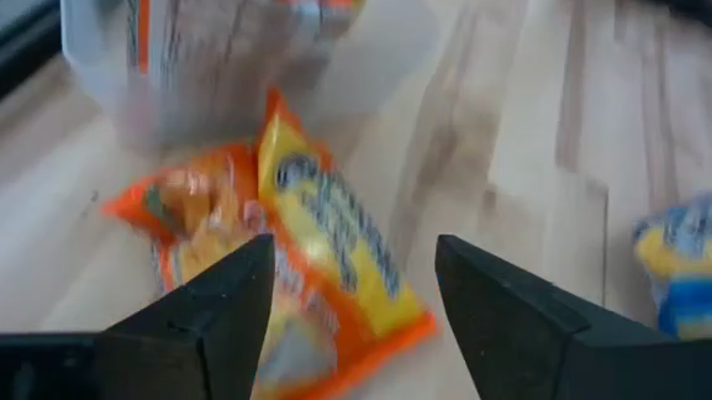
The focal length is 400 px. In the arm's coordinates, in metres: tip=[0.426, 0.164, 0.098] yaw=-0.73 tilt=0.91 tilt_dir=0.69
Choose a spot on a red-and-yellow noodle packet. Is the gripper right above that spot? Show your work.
Red-and-yellow noodle packet: pixel (346, 289)
Where the gripper would land: (316, 307)
Error right in the image ≈ 0.013 m
Error up in the image ≈ 0.008 m
Image right, in the arm's axes = (cos(yaw), sin(yaw)) = (cos(-0.73), sin(-0.73)) = (0.745, -0.667)
Image up, in the arm's axes = (-sin(yaw), cos(yaw)) = (0.667, 0.745)
Move = error right × image right + error up × image up = 0.013 × (0.745, -0.667) + 0.008 × (0.667, 0.745) = (0.015, -0.003) m
Goal = tip + move = (0.426, 0.164) + (0.015, -0.003) = (0.441, 0.161) m
Length of the move = √(0.015² + (-0.003)²) = 0.015 m
Lined up (within 0.02 m)? 0.015 < 0.02, so yes
